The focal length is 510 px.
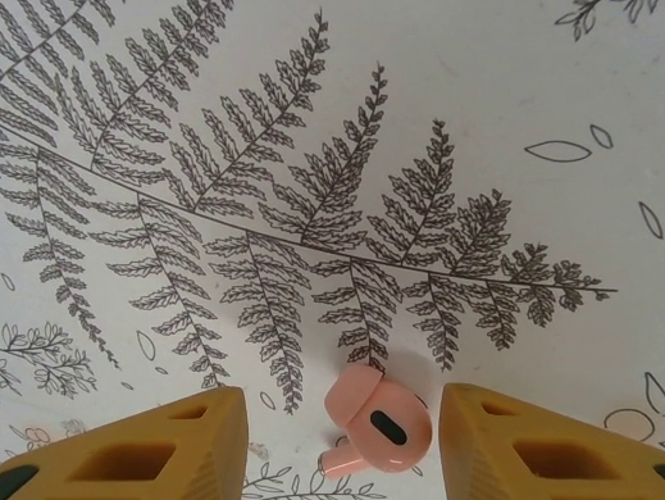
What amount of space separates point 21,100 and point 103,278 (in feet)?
0.137

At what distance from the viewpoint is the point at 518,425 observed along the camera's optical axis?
0.247 feet

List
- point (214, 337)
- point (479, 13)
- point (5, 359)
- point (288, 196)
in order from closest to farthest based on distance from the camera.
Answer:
1. point (479, 13)
2. point (288, 196)
3. point (214, 337)
4. point (5, 359)

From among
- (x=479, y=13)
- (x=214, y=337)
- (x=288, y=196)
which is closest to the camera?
(x=479, y=13)

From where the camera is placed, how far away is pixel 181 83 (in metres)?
0.091

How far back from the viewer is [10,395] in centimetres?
14.8

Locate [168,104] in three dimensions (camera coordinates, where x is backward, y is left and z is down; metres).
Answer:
(-0.094, 0.031, -0.027)

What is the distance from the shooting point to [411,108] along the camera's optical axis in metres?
0.081

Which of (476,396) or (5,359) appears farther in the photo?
(5,359)

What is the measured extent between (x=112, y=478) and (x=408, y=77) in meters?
0.075

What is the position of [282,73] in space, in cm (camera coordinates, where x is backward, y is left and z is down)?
(-8.5, 0.8, -3.0)

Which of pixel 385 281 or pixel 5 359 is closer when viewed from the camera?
pixel 385 281

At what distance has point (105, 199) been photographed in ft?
0.353

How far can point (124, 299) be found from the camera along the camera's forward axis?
0.118 metres

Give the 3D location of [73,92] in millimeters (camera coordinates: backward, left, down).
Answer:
(-99, 51, -31)

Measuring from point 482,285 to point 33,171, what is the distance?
0.319 feet

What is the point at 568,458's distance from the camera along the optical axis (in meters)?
0.073

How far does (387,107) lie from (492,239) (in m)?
0.029

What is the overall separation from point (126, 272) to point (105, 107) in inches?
1.45

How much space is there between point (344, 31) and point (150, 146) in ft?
0.148

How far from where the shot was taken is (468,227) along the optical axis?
8.6cm

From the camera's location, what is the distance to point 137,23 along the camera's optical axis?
0.291 feet

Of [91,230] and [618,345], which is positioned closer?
[618,345]
